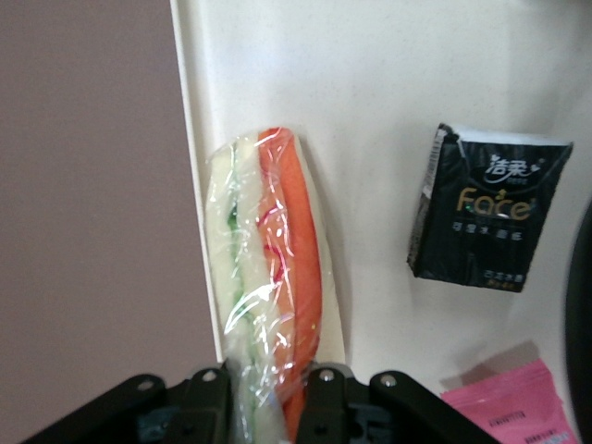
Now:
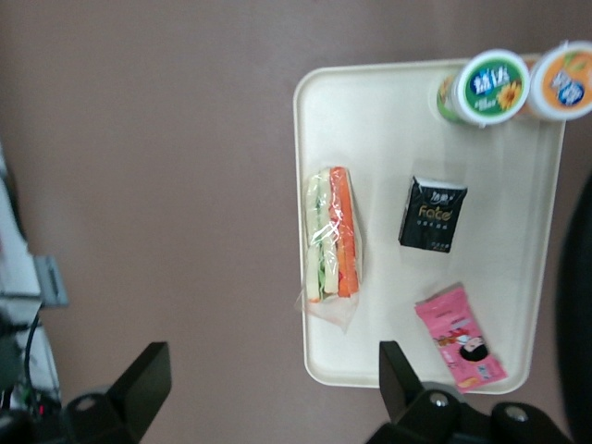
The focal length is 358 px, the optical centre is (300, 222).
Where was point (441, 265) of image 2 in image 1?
[496, 309]
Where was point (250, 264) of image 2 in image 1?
[124, 307]
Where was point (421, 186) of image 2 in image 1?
[463, 141]
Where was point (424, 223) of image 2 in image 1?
[468, 228]
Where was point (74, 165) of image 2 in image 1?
out of view
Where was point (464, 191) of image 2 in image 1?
[567, 150]
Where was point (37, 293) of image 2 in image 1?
out of view
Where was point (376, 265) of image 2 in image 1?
[362, 310]
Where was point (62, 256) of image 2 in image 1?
out of view
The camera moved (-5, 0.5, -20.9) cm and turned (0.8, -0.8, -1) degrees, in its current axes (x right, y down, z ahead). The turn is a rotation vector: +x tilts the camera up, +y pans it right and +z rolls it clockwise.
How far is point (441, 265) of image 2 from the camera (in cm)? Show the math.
Match in image 1: (496, 309)
Lens distortion: small
Corrected for the turn = (496, 309) rotated by (-0.8, 0.8, 1) degrees = (502, 319)
Shift in x = 502 − 441 = 61 px
Pixels from centre = 502 − 300 = 202 px
Depth = (focal length × move right − pixels from centre × move ahead) / shift = (358 × (-5) − 202 × (-20.9)) / 61 = (-1790 − (-4221.8)) / 61 = 2431.8 / 61 = 39.9 cm
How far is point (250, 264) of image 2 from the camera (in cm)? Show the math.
Match in image 1: (124, 307)
Lens distortion: small
Corrected for the turn = (124, 307) rotated by (-0.8, 0.8, 1) degrees = (128, 309)
Shift in x = 128 − 250 = -122 px
Pixels from centre = 128 − 300 = -172 px
Depth = (focal length × move right − pixels from centre × move ahead) / shift = (358 × (-5) − (-172) × (-20.9)) / (-122) = (-1790 − 3594.8) / (-122) = -5384.8 / (-122) = 44.1 cm
